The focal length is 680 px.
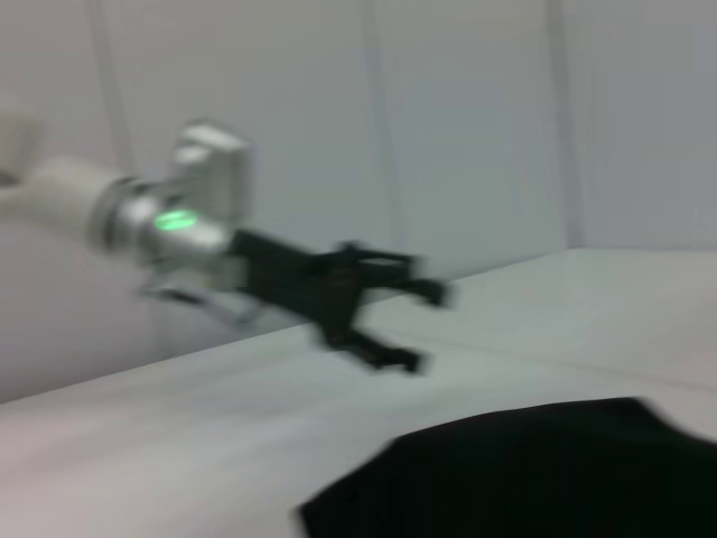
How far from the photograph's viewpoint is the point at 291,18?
0.932 meters

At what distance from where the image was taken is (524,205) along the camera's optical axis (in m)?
1.203

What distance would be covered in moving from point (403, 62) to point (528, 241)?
0.395 m

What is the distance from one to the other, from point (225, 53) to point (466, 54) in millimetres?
411

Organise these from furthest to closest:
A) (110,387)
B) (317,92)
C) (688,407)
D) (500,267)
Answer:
(500,267) > (317,92) > (110,387) > (688,407)

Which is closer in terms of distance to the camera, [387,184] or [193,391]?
[193,391]

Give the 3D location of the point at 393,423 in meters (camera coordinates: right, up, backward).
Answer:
(0.022, -0.118, -0.528)

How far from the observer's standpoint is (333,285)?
488 millimetres

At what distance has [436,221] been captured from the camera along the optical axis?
3.607 ft

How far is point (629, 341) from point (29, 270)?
65.5 cm

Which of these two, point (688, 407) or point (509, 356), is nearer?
point (688, 407)

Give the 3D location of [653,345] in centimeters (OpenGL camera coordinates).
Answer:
(26.9, -7.0, -64.0)

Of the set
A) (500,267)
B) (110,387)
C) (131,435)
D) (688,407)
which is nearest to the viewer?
(688,407)

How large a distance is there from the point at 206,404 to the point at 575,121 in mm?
903

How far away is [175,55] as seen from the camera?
85.1 centimetres

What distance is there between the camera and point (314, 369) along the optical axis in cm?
70.7

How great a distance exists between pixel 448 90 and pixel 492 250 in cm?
28.1

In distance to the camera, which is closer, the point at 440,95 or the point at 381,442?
the point at 381,442

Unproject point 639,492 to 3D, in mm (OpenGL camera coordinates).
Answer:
(142, -115, -356)

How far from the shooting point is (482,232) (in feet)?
3.791

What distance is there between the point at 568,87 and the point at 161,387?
898 millimetres

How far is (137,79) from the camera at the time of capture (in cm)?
82.9

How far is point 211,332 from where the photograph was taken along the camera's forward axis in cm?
91.0
